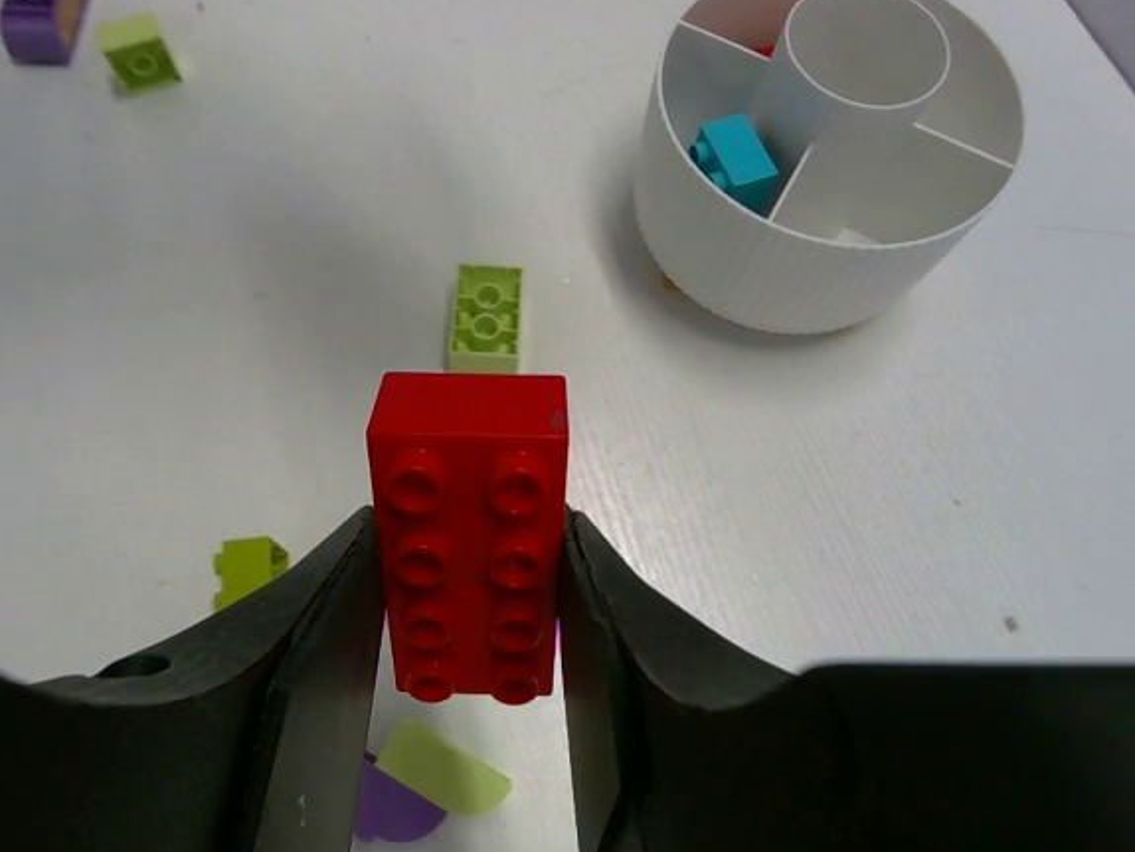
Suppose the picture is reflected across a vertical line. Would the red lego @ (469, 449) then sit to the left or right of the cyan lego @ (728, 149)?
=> right
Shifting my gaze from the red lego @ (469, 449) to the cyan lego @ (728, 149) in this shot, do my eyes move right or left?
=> right
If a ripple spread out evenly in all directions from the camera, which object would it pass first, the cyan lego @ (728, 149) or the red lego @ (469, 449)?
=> the red lego
